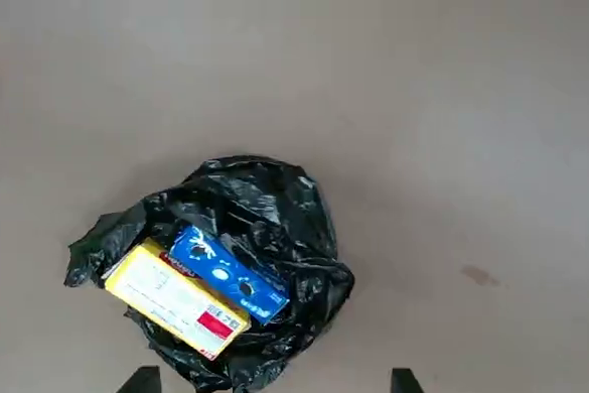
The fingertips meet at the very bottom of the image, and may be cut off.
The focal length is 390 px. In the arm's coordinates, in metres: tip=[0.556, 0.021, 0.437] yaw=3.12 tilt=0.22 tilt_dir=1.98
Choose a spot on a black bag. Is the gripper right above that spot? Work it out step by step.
Black bag: pixel (260, 204)
Spot straight below the gripper: (269, 198)
Offset right in the picture ≈ -0.012 m
Offset up in the picture ≈ -0.007 m
Picture right, in the arm's axes = (cos(yaw), sin(yaw)) = (cos(3.12), sin(3.12)) = (-1.000, 0.022)
Picture up, in the arm's axes = (-sin(yaw), cos(yaw)) = (-0.022, -1.000)
Move = offset right · picture right + offset up · picture up = -0.012 · (-1.000, 0.022) + (-0.007) · (-0.022, -1.000) = (0.012, 0.007) m
Goal = tip + move = (0.556, 0.021) + (0.012, 0.007) = (0.568, 0.028) m
Distance to move = √(0.012² + 0.007²) = 0.014 m
Lined up (within 0.02 m)? 0.014 < 0.02, so yes
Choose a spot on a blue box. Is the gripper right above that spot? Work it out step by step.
Blue box: pixel (253, 291)
Spot straight below the gripper: (269, 198)
Offset right in the picture ≈ -0.028 m
Offset up in the picture ≈ -0.144 m
Picture right, in the arm's axes = (cos(yaw), sin(yaw)) = (cos(3.12), sin(3.12)) = (-1.000, 0.022)
Picture up, in the arm's axes = (-sin(yaw), cos(yaw)) = (-0.022, -1.000)
Move = offset right · picture right + offset up · picture up = -0.028 · (-1.000, 0.022) + (-0.144) · (-0.022, -1.000) = (0.031, 0.143) m
Goal = tip + move = (0.556, 0.021) + (0.031, 0.143) = (0.587, 0.164) m
Distance to move = √(0.031² + 0.143²) = 0.146 m
Lined up (within 0.02 m)? 0.146 ≥ 0.02, so no
